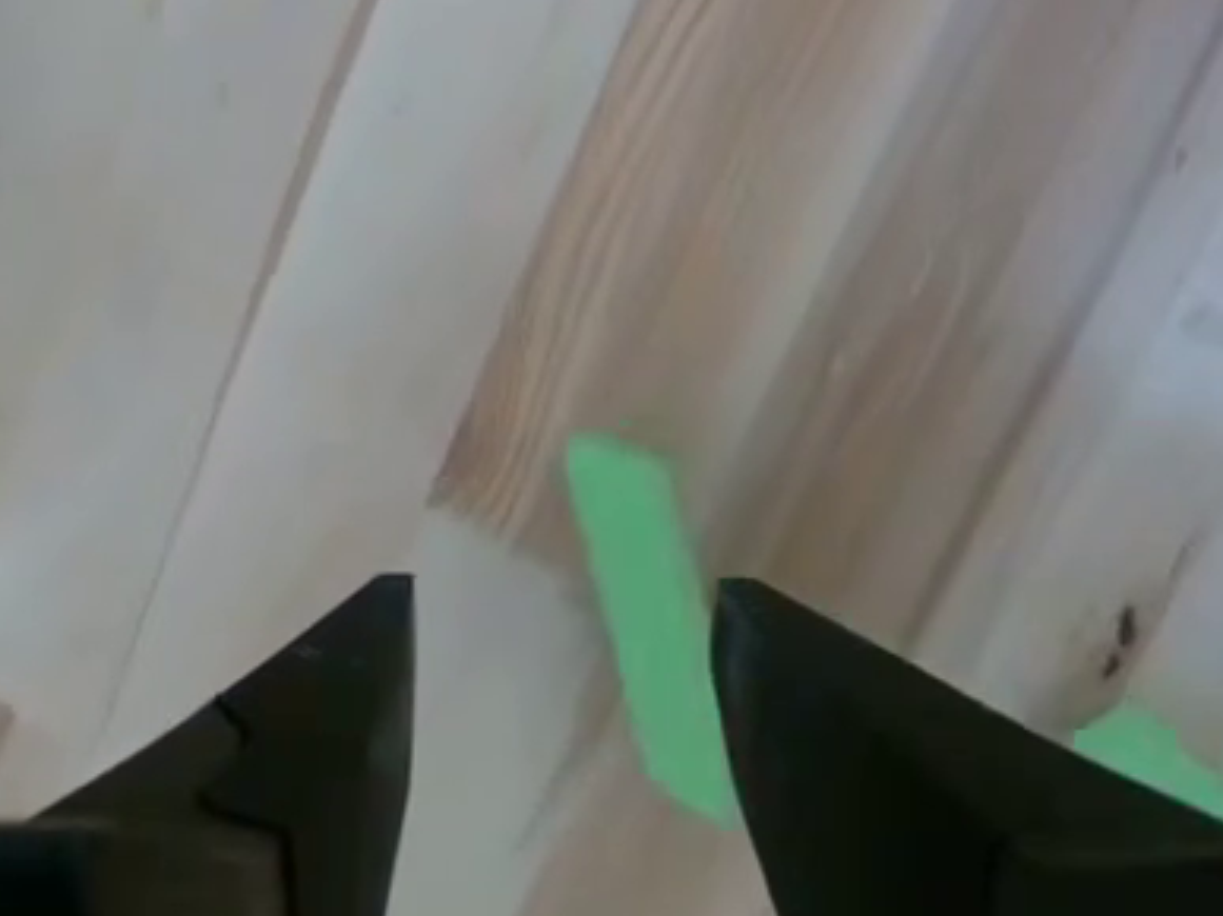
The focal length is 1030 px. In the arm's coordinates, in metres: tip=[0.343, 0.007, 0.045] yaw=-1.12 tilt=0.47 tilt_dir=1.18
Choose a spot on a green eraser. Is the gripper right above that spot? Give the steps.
Green eraser: pixel (646, 585)
Spot straight below the gripper: (649, 556)
Offset right in the picture: about 0.000 m
Offset up in the picture: about -0.004 m
Picture right, in the arm's axes = (cos(yaw), sin(yaw)) = (cos(-1.12), sin(-1.12)) = (0.436, -0.900)
Picture up, in the arm's axes = (-sin(yaw), cos(yaw)) = (0.900, 0.436)
Move = offset right * picture right + offset up * picture up = 0.000 * (0.436, -0.900) + (-0.004) * (0.900, 0.436) = (-0.004, -0.002) m
New position = tip + move = (0.343, 0.007) + (-0.004, -0.002) = (0.339, 0.005) m
Length of the move = sqrt((-0.004)^2 + (-0.002)^2) = 0.004 m
Lined up (within 0.02 m)? 0.004 < 0.02, so yes
